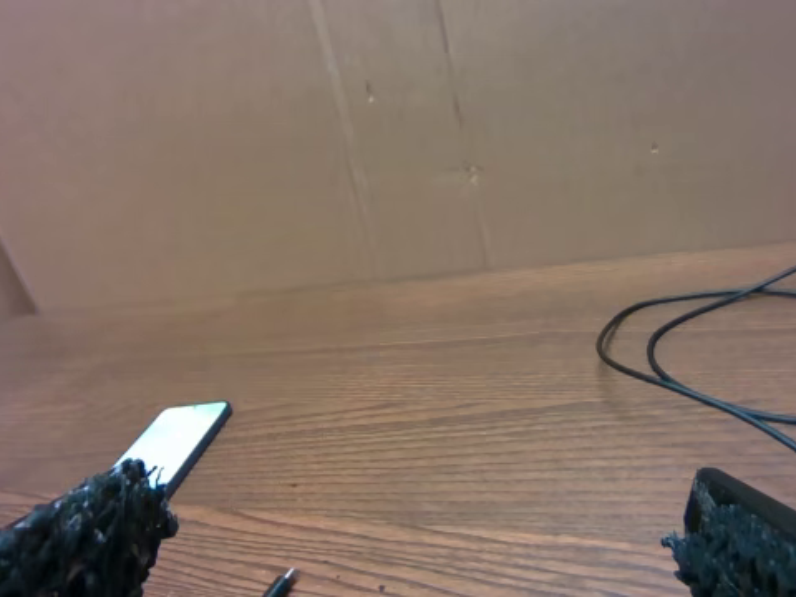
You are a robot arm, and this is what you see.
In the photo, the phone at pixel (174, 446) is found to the left of the gripper.
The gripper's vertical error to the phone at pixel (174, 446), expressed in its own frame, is 234 mm down.
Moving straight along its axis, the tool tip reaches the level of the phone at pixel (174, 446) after 287 mm.
